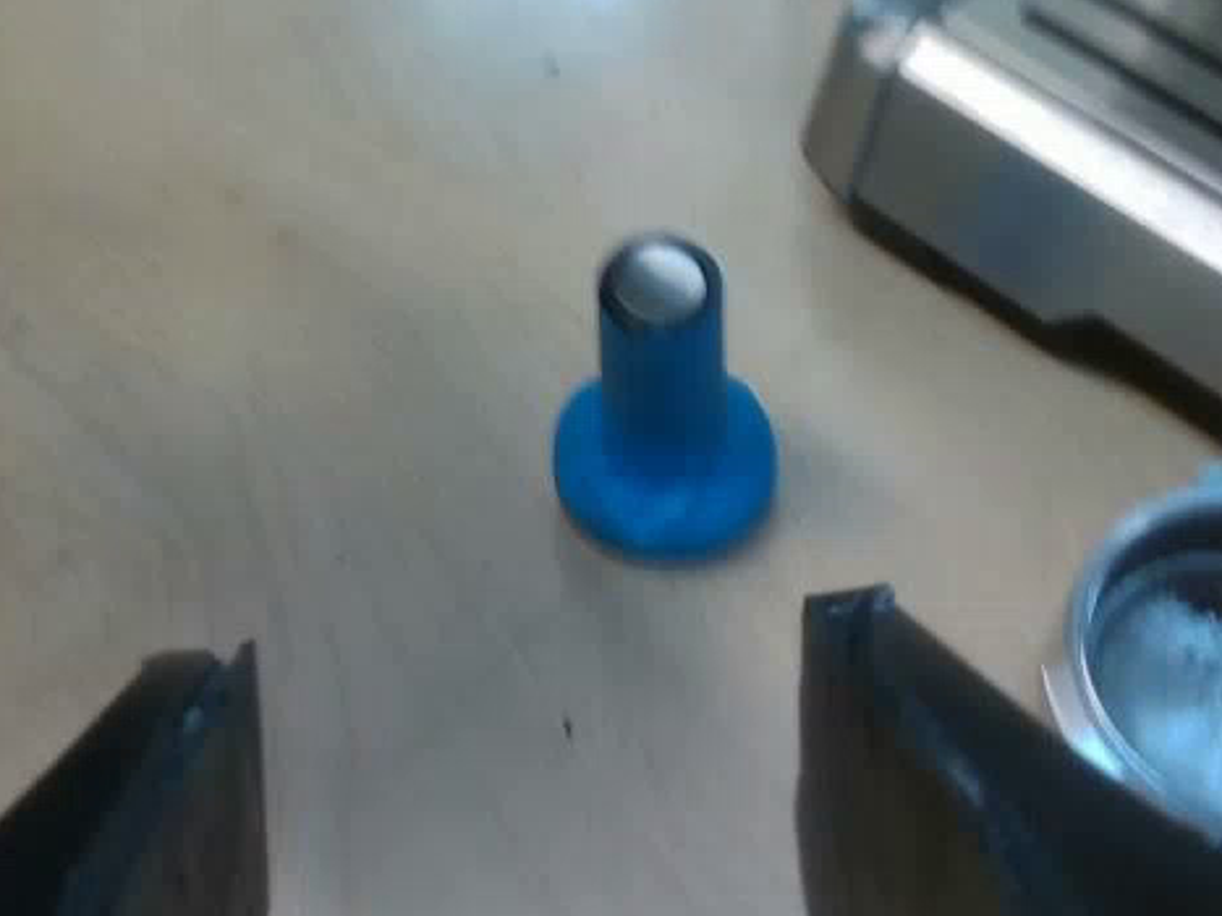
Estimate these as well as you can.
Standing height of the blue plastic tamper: 7 centimetres
